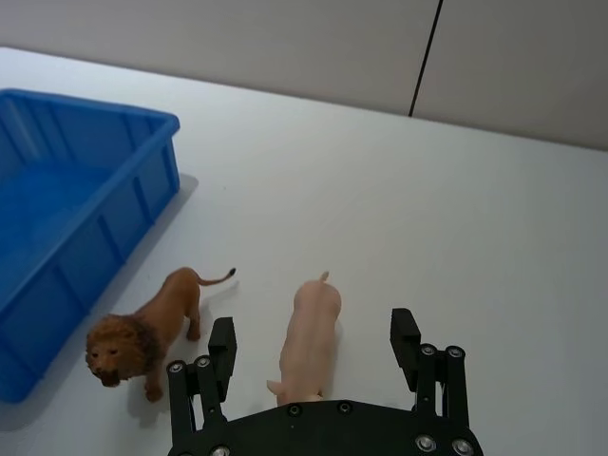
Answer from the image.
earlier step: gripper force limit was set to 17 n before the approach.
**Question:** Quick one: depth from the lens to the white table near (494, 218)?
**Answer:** 35.8 centimetres

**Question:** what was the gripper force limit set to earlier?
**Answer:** 17 n

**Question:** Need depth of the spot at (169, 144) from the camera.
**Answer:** 31.8 centimetres

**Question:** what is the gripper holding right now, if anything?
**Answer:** nothing, its jaws are open

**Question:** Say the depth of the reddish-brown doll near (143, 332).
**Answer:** 18.7 centimetres

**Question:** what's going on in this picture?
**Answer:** a black gripper is over a white surface with a toy lion, a pale pink toy animal that looks like a pig, and a blue plastic bin on the left.

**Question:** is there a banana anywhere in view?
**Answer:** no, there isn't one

